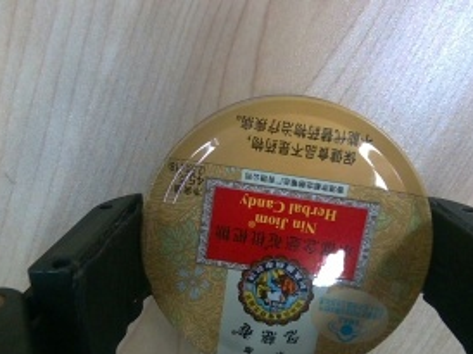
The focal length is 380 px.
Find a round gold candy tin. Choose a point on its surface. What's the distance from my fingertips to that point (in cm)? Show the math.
Where the fingertips would meet: pixel (278, 232), depth: about 11.4 cm
Round gold candy tin: pixel (289, 228), depth: about 7.9 cm
Ahead = object depth - fingertip depth = 7.9 - 11.4 = -3.5 cm
Right of the fingertips: about -0.1 cm
Down from the fingertips: about -0.3 cm
Distance = sqrt(ahead^2 + right^2 + down^2) = sqrt((-3.5)^2 + (-0.1)^2 + (-0.3)^2) = 3.5 cm
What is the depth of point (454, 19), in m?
0.099
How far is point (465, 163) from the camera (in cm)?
10.6
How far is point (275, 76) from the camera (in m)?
0.104
